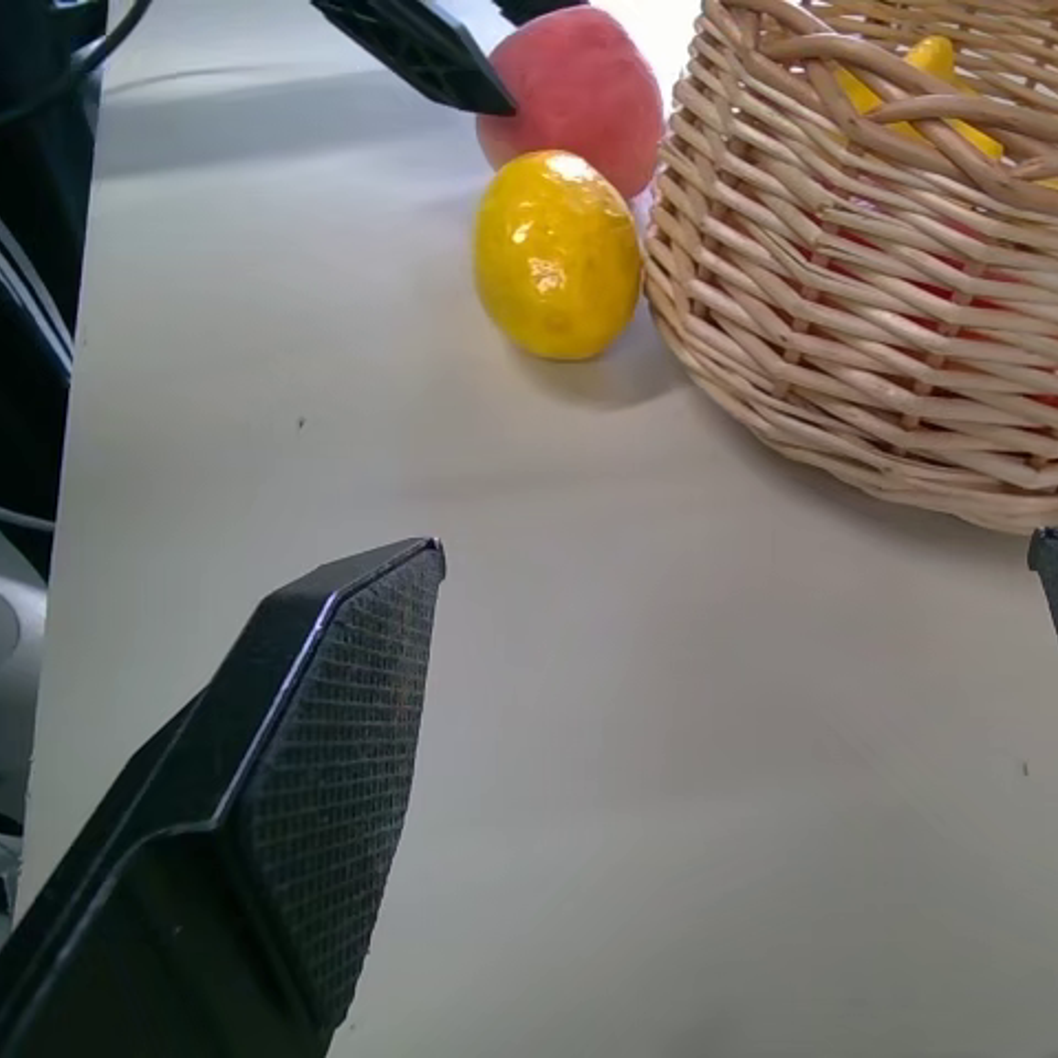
| width (the lemon at pixel (554,230)) | 50 millimeters |
| the wicker basket depth value | 196 millimeters |
